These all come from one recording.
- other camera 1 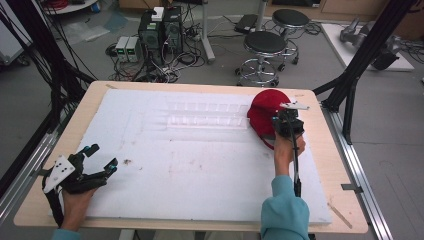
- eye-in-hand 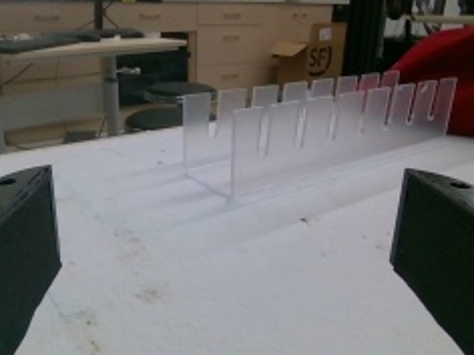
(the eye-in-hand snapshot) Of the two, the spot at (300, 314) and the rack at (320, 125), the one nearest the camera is the spot at (300, 314).
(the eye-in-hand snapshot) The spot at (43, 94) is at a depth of 187.4 centimeters.
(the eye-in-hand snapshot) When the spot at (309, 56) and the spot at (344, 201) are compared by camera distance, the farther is the spot at (309, 56).
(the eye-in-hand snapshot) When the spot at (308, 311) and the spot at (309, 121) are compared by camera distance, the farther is the spot at (309, 121).
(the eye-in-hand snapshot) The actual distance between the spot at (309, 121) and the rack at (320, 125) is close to 1.3 centimeters.
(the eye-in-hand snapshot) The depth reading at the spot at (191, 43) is 294.1 centimeters.
